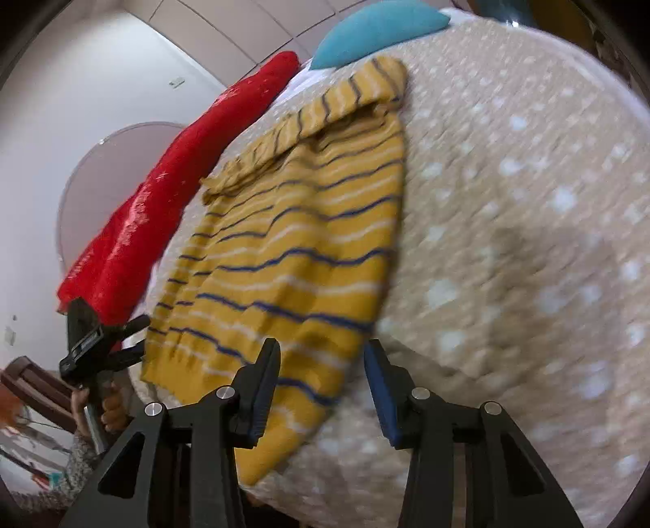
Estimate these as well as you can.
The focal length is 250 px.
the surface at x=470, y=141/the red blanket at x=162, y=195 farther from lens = The red blanket at x=162, y=195.
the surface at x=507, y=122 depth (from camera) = 142 mm.
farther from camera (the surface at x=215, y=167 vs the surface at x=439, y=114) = The surface at x=215, y=167.
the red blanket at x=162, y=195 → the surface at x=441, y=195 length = 684 mm.
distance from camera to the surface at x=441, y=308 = 130 mm.
